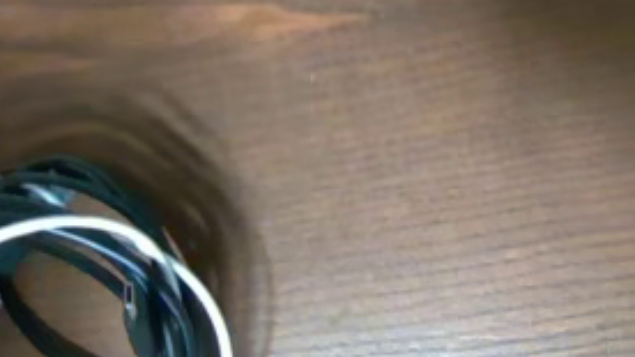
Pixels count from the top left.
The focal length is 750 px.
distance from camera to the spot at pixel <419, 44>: 270mm.
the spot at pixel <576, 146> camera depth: 252mm.
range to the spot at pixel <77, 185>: 287mm.
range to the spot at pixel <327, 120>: 277mm.
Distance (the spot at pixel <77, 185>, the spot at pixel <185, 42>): 65mm.
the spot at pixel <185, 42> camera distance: 294mm.
